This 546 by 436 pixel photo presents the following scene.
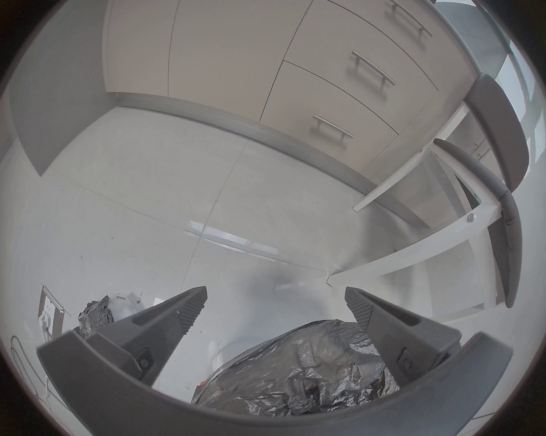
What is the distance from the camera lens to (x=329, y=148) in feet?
1.671

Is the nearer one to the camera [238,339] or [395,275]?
[238,339]

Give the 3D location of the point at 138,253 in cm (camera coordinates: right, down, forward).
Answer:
(-30.2, 8.1, 25.5)

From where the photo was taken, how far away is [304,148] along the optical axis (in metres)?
0.579

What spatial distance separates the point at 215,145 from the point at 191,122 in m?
0.191

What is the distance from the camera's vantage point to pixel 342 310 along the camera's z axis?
0.366 m

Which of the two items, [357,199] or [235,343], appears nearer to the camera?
[235,343]

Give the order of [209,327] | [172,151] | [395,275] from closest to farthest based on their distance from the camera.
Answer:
[209,327], [172,151], [395,275]

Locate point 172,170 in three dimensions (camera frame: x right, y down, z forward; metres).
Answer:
(-0.302, -0.144, 0.384)

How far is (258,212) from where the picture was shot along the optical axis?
42.3cm

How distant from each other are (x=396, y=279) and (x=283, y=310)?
1.855 feet

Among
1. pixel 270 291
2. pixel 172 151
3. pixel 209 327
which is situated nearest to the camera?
pixel 209 327

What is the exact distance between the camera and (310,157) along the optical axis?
0.618m

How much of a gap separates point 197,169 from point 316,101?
0.427 metres

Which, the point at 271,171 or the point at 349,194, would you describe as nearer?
the point at 271,171

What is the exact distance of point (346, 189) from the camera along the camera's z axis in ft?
2.186

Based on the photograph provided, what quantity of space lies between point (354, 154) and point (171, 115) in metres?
0.791

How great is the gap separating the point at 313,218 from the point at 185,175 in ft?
1.404

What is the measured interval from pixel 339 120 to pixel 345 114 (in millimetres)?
30

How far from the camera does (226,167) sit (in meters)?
0.462

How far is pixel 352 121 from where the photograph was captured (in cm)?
40.3

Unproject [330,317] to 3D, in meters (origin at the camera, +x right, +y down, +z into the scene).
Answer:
(0.159, 0.273, 0.345)

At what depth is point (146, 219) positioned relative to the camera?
0.970 ft
